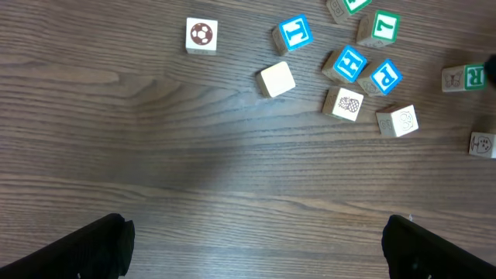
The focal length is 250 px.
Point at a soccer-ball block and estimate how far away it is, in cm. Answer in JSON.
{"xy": [201, 35], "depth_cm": 24.8}
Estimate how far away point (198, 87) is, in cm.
28.5
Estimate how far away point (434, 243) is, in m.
0.069
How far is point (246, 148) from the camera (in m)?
0.301
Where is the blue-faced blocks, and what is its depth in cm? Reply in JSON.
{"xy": [349, 63], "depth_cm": 27.4}
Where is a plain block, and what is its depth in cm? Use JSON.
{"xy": [277, 79], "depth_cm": 26.4}
